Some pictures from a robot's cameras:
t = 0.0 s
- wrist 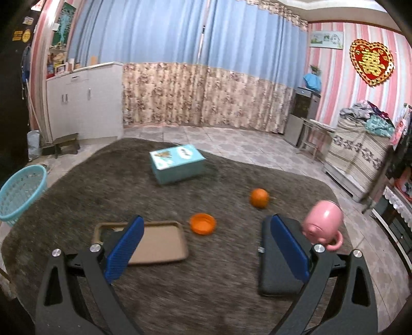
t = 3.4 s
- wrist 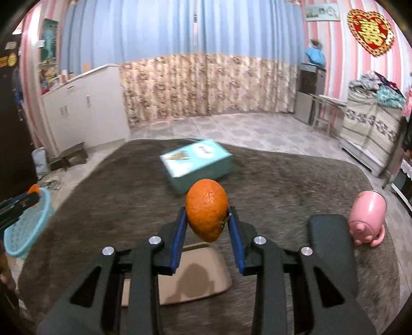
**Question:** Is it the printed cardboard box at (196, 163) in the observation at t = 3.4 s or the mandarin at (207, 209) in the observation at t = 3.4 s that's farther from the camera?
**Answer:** The printed cardboard box.

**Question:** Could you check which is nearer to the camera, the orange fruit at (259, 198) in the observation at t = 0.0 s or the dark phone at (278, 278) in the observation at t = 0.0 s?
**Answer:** The dark phone.

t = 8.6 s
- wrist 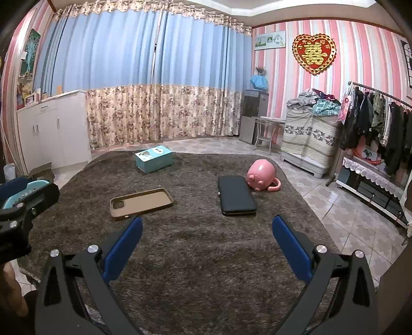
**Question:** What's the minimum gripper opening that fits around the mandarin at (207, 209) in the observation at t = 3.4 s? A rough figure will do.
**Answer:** 3 centimeters.

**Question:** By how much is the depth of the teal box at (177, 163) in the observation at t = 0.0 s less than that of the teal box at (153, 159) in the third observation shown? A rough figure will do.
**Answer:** 14 centimeters.

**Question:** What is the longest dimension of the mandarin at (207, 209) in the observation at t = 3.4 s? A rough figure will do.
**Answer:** 5 centimeters.

